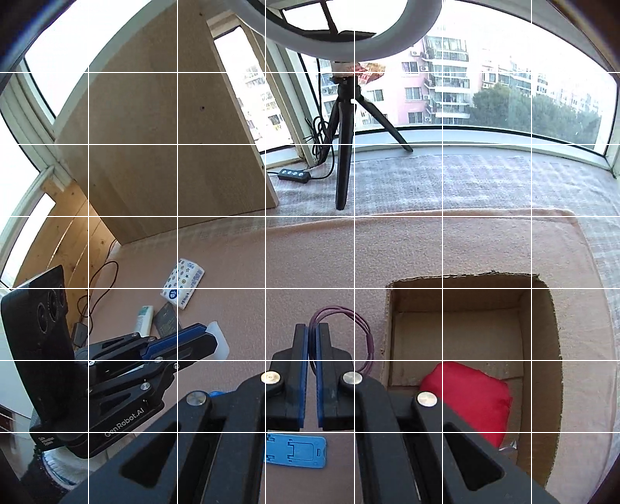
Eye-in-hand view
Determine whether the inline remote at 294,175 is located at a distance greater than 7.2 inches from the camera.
Yes.
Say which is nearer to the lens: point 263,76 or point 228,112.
Point 228,112.
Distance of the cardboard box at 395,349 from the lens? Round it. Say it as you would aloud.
Eight inches.
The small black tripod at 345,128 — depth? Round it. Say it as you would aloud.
Eleven inches.
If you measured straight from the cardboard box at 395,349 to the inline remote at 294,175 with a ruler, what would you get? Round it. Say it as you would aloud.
Thirteen inches.
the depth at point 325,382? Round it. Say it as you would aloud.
Three inches.
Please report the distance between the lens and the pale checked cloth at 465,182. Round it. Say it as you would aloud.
Twelve inches.
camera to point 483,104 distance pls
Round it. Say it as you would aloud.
Fourteen inches.
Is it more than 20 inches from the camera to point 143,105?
No.
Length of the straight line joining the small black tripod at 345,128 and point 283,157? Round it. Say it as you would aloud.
Eight inches.
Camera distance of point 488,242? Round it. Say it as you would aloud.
Ten inches.
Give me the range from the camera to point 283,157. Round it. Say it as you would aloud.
Eighteen inches.
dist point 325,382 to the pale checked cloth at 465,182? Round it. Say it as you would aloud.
Fifteen inches.
